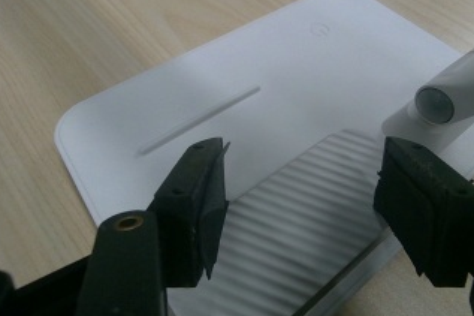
From this vantage point, how far off is the round hinge? Write numbers in words.
Eleven centimetres.
would the round hinge be more than 3 centimetres across
Yes or no?
No.
